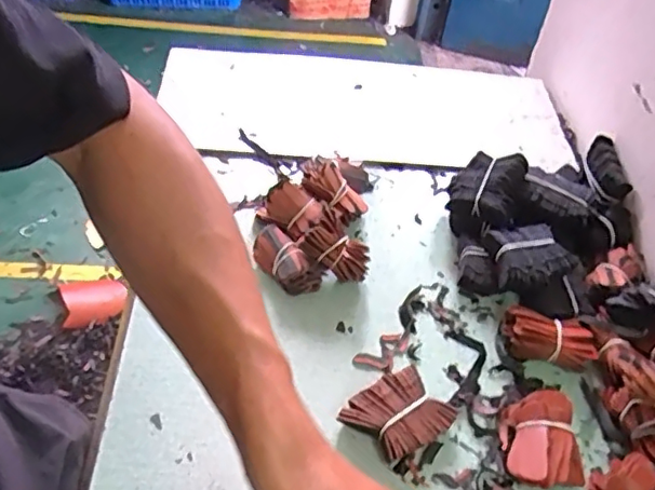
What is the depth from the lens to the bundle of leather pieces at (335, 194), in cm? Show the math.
Edge pixels: (308, 159), (353, 220)
Actual size across the view ≈ 8.3 cm
Size in the image = √((353 - 308)² + (220 - 159)²) = 76 px
Focal length ≈ 610 px
Distance from the camera = focal length · actual size / size in the image = 610 · 8.3 / 76 = 66.6 cm
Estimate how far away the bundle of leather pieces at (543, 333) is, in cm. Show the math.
Edge pixels: (500, 327), (598, 352)
Actual size across the view ≈ 10.1 cm
Size in the image = √((598 - 500)² + (352 - 327)²) = 101 px
Distance from the camera = focal length · actual size / size in the image = 610 · 10.1 / 101 = 61.0 cm
